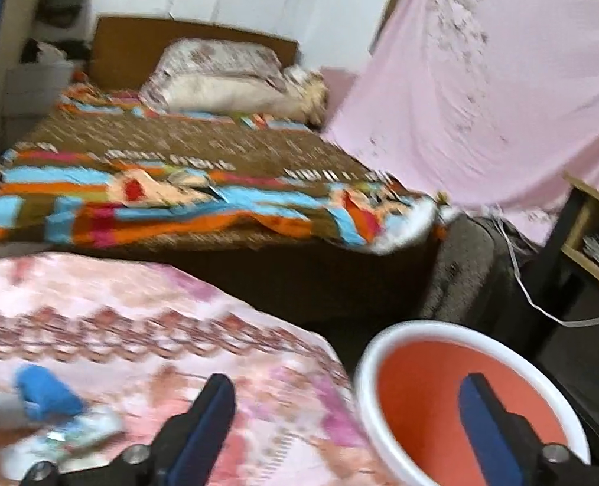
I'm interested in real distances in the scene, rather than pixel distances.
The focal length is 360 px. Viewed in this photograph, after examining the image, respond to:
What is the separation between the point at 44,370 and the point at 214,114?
71.61 inches

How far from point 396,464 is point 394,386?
157mm

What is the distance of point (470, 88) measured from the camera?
1.187 meters

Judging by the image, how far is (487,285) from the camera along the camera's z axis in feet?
2.471

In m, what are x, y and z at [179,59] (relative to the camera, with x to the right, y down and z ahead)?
(-0.706, -1.066, 1.824)

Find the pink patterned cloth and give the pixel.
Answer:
(243, 384)

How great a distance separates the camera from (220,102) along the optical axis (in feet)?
5.898

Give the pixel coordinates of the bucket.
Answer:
(366, 384)

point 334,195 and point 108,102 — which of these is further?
point 108,102

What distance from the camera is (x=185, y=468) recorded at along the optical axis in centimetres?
6.7

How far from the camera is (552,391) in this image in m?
0.338

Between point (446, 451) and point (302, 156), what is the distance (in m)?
1.142

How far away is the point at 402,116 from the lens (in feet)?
4.834

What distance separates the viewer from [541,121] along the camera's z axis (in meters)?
0.929

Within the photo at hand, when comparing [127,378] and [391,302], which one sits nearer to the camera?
[127,378]

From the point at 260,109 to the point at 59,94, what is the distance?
114.9cm

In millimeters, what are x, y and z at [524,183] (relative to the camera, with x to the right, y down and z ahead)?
(690, -209, 971)

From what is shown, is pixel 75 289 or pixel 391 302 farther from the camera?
pixel 391 302

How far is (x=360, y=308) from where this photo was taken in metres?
0.843
